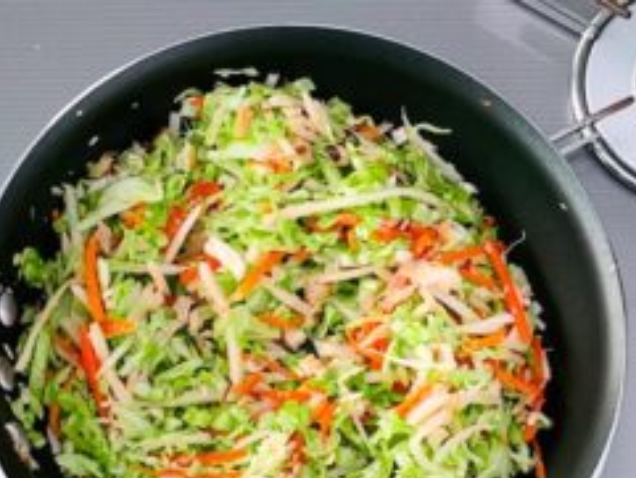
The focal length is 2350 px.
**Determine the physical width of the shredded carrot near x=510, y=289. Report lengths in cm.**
0.4

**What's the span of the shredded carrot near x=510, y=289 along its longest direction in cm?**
4.4

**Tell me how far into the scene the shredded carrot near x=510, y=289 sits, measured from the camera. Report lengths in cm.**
94.7

